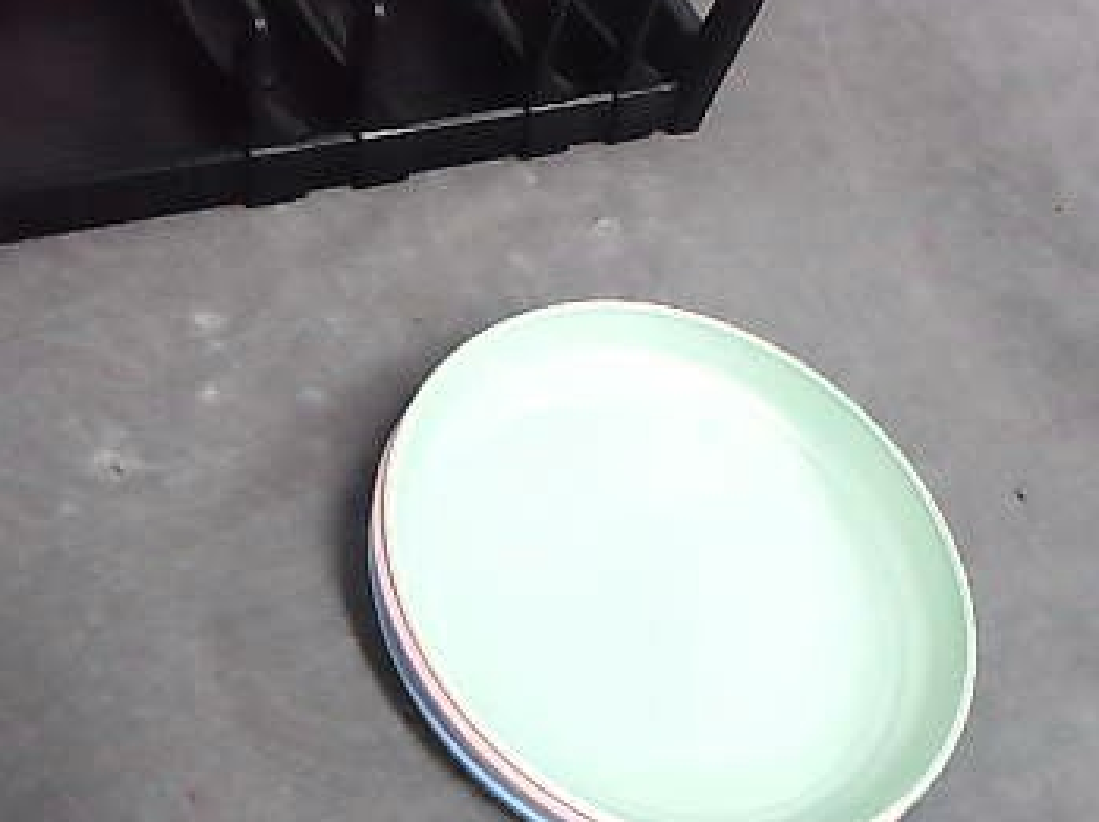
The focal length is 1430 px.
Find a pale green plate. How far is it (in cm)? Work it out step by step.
Location: (684, 587)
Opposite edges: (417, 400), (939, 763)
Size in the image = √((939 − 417)² + (763 − 400)²) = 636 px
Physical size ≈ 20.3 cm
Depth = focal length × physical size ÷ size in the image = 1430 × 20.3 ÷ 636 = 45.6 cm
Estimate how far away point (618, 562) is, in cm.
48.3
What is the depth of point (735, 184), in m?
0.62
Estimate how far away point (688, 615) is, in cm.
48.3
